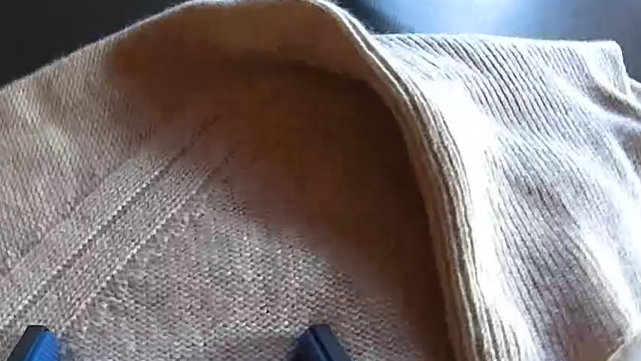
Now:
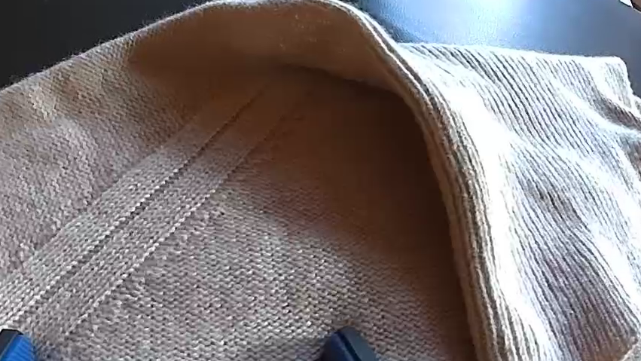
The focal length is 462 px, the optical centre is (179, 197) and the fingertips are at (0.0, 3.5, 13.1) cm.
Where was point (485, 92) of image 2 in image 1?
[473, 83]
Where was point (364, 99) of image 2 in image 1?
[346, 95]
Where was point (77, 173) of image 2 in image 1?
[61, 178]
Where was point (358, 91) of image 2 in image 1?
[341, 86]
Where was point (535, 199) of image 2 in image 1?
[522, 194]
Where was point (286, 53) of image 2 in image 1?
[266, 50]
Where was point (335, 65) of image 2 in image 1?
[316, 60]
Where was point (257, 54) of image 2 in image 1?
[237, 52]
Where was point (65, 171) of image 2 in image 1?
[49, 177]
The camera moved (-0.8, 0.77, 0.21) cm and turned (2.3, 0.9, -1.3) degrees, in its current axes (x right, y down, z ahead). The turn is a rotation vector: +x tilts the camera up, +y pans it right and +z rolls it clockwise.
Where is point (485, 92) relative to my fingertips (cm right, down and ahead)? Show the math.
Match in image 1: (473, 83)
Lens distortion: too large to triangulate
Depth by eye: about 14.6 cm
Right of the camera: about 11.8 cm
Down from the camera: about -4.0 cm
From the fingertips = (right, down, depth) - fingertips = (11.8, -4.0, 14.6) - (0.0, 3.5, 13.1) = (11.8, -7.5, 1.5) cm
If I closed now, would that point be between the fingertips? no
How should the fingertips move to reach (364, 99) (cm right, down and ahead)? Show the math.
Match in image 1: (346, 95)
Lens distortion: too large to triangulate
Depth by eye: about 13.6 cm
Right of the camera: about 5.9 cm
Down from the camera: about -3.1 cm
From the fingertips = (right, down, depth) - fingertips = (5.9, -3.1, 13.6) - (0.0, 3.5, 13.1) = (5.9, -6.6, 0.5) cm
If I closed now, would that point be between the fingertips? no
